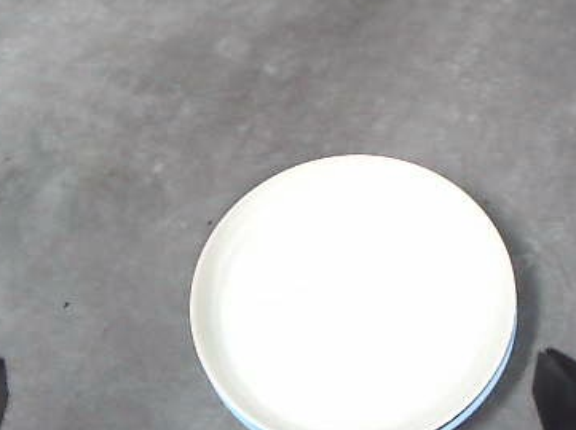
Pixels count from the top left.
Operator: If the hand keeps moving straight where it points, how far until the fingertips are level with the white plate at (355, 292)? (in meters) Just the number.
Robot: 0.322
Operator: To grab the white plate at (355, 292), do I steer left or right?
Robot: right
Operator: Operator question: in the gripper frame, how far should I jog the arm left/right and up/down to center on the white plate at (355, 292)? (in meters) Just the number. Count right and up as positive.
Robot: 0.057, -0.159
